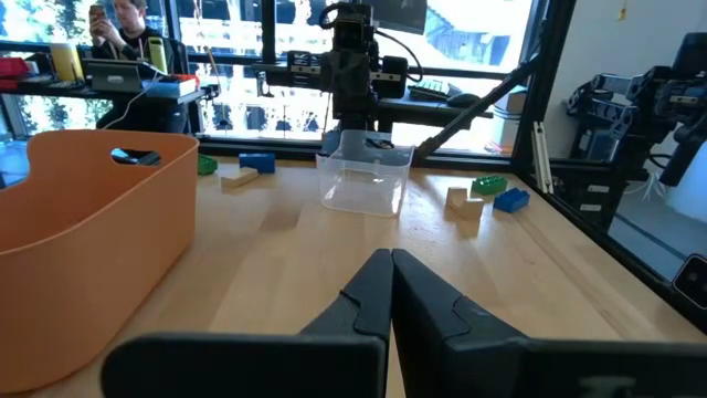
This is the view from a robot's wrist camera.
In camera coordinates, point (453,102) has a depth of 47.4 in.
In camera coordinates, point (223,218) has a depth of 20.7 in.
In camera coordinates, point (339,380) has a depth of 1.4 in.
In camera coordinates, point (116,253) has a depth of 10.9 in.
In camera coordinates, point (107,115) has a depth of 84.1 in.
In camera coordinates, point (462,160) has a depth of 31.9 in.
